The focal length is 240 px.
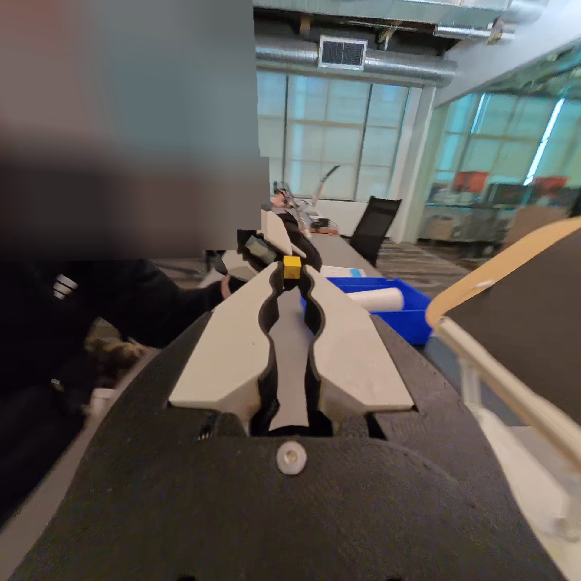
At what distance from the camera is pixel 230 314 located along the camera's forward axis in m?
0.094

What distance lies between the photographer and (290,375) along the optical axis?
0.475 meters

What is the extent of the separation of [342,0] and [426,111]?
2.617 m

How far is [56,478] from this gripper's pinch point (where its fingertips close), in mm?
396

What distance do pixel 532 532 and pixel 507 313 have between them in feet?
1.118

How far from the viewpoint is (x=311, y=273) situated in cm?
12.1

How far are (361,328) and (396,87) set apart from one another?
6021 mm

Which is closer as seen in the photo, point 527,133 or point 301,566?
point 301,566

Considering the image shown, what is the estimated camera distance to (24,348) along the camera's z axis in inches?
10.50

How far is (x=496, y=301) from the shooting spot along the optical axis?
0.322 metres

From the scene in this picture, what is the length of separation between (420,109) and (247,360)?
6.041m

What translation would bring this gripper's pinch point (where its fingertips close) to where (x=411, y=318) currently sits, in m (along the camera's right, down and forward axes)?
(0.269, 0.078, 0.389)

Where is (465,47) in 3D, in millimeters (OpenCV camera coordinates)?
(2571, -3568, 3586)

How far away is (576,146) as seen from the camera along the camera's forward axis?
4.038 metres

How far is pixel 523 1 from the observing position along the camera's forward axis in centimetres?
247.3

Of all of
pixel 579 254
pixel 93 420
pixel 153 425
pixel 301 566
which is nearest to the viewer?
pixel 301 566

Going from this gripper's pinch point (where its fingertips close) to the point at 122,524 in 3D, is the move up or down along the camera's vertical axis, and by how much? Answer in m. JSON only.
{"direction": "down", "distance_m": 0.054}

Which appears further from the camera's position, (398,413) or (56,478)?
(56,478)

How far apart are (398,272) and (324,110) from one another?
135.44 inches

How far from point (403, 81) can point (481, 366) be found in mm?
5712

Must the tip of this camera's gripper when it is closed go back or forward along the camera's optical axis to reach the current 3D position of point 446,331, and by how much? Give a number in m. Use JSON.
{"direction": "forward", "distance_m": 0.170}

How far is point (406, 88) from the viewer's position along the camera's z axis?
175.20 inches

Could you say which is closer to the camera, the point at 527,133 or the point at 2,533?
the point at 2,533

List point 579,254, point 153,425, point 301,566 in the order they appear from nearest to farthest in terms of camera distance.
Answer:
point 301,566, point 153,425, point 579,254

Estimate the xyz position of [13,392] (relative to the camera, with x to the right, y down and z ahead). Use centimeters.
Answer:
(-29.6, 10.8, 26.0)

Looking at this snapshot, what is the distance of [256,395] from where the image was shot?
69mm

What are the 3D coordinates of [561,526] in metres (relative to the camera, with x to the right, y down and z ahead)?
(0.275, 0.240, 0.247)
